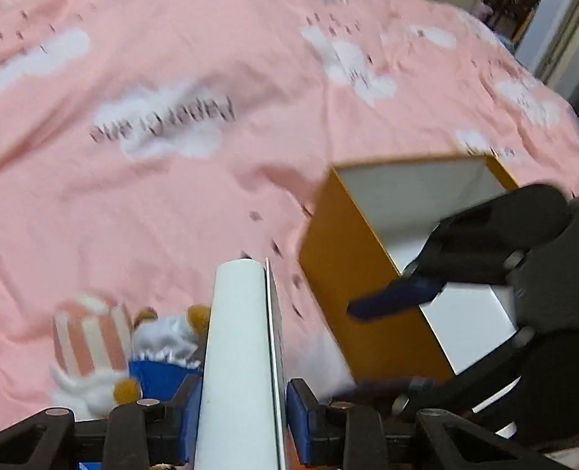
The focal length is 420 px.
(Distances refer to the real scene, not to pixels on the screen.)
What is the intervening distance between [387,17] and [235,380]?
110.9cm

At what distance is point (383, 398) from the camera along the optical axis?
18.4cm

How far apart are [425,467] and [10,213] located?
0.39 m

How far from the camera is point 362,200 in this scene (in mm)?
393

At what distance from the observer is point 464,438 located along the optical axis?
0.08 m

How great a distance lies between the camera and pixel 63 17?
2.001 ft

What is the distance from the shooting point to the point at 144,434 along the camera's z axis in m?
0.08

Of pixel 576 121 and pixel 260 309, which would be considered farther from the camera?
pixel 576 121

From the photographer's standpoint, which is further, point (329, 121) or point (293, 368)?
point (329, 121)

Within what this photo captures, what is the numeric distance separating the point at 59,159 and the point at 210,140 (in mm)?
177

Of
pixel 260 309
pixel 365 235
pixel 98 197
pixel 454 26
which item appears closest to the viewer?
pixel 260 309

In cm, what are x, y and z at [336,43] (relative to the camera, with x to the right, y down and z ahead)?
(8.6, -33.3, 67.3)

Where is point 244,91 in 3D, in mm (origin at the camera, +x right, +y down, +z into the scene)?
(-52, -179, 498)

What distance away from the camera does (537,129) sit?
0.75 meters

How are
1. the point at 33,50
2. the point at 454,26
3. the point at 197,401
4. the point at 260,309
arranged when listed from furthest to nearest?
the point at 454,26, the point at 33,50, the point at 260,309, the point at 197,401

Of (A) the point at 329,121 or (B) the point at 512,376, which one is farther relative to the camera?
(A) the point at 329,121

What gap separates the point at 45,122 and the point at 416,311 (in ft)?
1.41

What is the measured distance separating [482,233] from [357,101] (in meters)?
0.40

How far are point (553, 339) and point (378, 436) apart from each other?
10.3 cm

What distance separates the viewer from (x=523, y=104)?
0.80 m

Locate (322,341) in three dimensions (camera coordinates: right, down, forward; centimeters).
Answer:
(2.8, 8.8, 34.2)

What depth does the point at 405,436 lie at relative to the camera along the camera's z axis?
0.09 m

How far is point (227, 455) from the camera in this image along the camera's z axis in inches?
4.18
